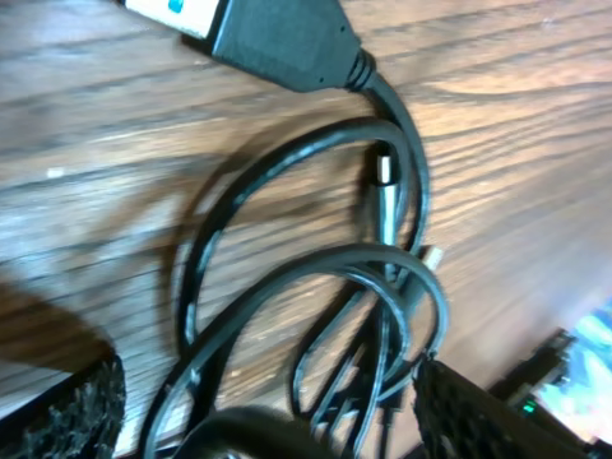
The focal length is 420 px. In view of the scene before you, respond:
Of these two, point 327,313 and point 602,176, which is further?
point 602,176

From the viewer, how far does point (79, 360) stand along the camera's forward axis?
8.5cm

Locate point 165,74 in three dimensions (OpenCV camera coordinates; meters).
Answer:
(-0.022, -0.025, 0.064)

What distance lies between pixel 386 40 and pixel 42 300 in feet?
0.28

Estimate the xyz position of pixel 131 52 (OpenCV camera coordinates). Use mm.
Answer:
(-26, -26, 59)

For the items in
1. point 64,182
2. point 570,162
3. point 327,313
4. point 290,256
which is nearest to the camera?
point 64,182

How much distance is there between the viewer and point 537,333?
0.45 meters

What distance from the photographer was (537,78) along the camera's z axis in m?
0.14

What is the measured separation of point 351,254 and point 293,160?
0.098ft

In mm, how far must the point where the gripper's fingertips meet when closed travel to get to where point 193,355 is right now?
18

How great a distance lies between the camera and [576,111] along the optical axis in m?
0.18

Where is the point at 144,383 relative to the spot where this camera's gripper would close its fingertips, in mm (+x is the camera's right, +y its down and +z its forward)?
(-33, 5, 8)

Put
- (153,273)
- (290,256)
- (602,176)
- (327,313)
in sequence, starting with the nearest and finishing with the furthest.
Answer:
(153,273), (290,256), (327,313), (602,176)

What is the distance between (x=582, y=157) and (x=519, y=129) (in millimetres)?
85

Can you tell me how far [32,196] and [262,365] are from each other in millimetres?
93

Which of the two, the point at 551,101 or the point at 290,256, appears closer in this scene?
the point at 290,256

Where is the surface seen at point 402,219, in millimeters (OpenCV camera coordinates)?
(28, -3, 125)

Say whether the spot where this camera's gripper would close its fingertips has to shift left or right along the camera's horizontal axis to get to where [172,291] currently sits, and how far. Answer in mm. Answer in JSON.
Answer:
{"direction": "left", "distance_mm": 22}

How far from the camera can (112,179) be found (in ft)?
0.22

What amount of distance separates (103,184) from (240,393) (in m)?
0.09

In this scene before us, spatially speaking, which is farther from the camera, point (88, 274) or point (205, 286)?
point (205, 286)

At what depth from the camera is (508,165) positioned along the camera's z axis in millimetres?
165

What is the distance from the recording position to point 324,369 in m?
0.17

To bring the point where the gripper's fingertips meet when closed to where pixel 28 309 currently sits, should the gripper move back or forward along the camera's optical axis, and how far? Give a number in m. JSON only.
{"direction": "back", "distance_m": 0.024}

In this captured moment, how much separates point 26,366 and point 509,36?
142mm

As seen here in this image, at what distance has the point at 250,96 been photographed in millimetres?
76

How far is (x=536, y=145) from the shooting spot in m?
0.17
